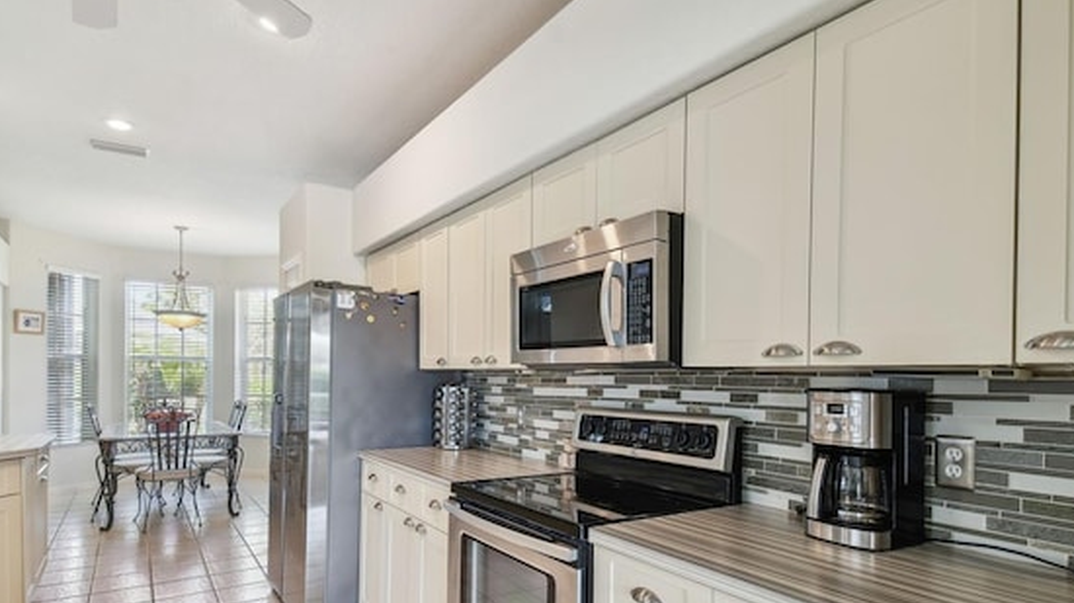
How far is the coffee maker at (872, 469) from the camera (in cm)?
142.4
